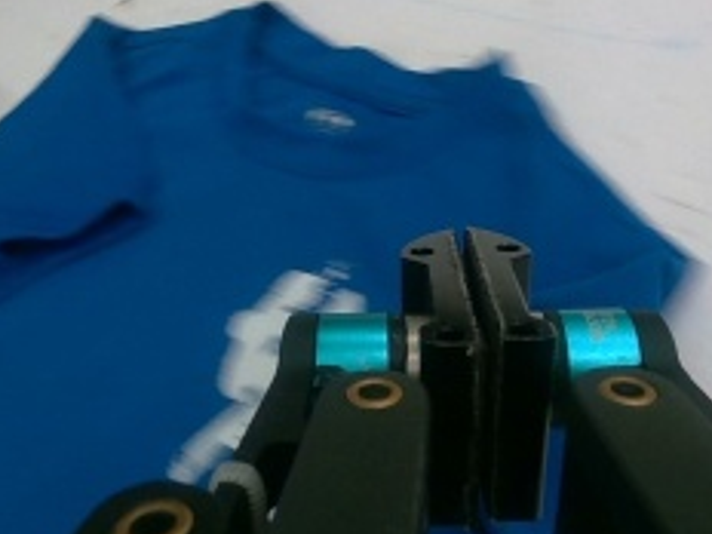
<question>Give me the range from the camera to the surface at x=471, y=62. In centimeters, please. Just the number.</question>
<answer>25.9</answer>
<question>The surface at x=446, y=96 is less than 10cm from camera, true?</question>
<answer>no</answer>
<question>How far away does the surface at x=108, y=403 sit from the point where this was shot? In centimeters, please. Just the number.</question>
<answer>21.5</answer>
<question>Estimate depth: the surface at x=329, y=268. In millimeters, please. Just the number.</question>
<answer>218</answer>
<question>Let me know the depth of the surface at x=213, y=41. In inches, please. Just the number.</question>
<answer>12.2</answer>
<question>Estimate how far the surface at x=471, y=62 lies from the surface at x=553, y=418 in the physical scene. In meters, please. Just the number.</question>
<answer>0.200</answer>
